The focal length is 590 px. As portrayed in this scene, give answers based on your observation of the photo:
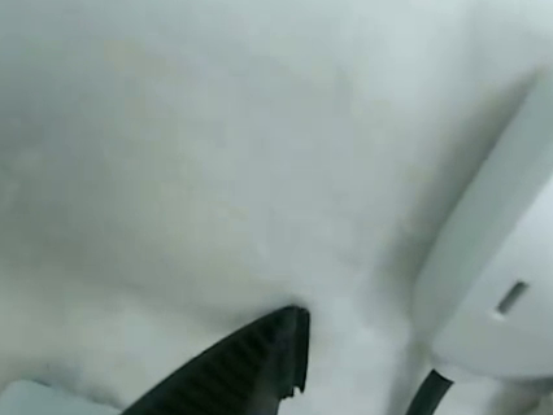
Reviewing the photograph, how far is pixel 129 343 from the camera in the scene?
0.470 ft

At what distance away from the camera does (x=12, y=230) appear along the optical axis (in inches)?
5.19

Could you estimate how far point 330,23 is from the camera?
103 mm

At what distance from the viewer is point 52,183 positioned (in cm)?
12.5

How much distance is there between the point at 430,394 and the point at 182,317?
0.060m

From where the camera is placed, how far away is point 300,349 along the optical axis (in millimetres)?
131

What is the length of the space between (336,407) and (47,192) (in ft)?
0.276

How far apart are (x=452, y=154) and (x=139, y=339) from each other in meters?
0.084

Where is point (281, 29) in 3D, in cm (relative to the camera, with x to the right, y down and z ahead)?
(0.1, -3.1, 10.5)

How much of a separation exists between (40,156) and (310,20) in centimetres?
6.0

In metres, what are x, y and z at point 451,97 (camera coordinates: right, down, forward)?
(0.032, -0.020, 0.106)

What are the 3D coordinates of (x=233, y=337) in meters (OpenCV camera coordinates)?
(-0.008, 0.025, 0.113)

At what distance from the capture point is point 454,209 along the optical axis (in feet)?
0.381

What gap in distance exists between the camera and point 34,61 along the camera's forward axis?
0.114 m

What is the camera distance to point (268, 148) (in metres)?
0.115

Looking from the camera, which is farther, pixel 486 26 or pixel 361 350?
pixel 361 350

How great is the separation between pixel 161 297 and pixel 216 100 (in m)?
0.049

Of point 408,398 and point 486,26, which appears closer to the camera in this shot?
point 486,26

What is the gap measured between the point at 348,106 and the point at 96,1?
0.047m

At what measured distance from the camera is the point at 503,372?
0.363ft

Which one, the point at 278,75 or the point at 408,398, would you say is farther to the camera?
the point at 408,398
